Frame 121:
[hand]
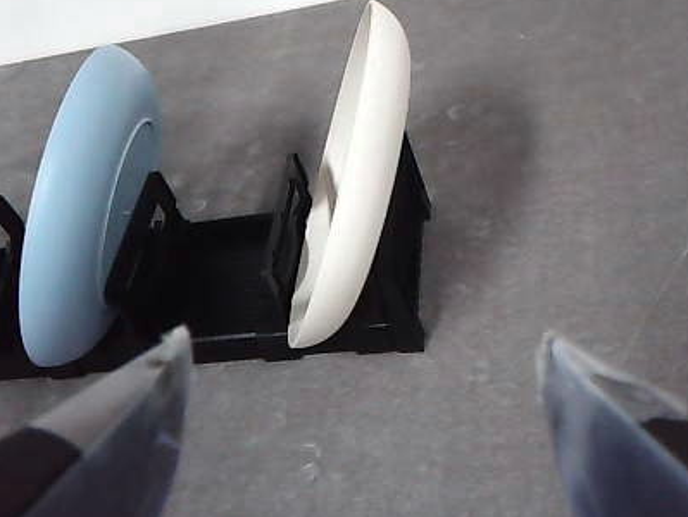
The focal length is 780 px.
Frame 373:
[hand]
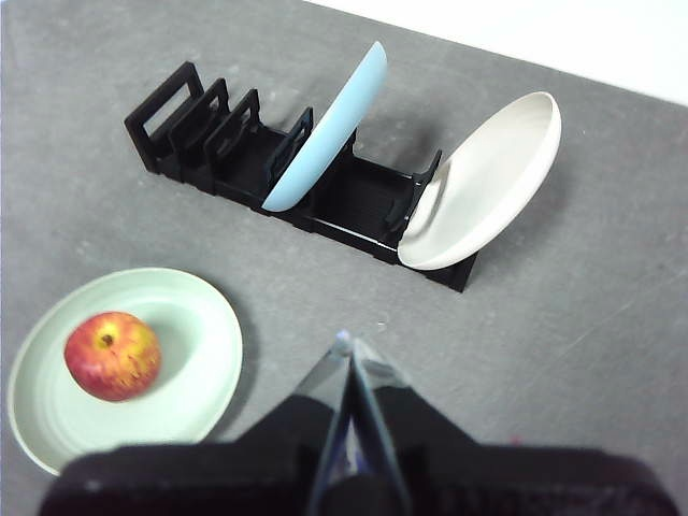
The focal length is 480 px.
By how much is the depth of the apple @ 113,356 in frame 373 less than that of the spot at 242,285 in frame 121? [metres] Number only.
0.148
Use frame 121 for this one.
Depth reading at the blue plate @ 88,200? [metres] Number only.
0.408
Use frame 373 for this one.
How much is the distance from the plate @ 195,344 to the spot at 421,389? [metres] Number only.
0.218
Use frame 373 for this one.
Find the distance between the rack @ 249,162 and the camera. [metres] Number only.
0.596
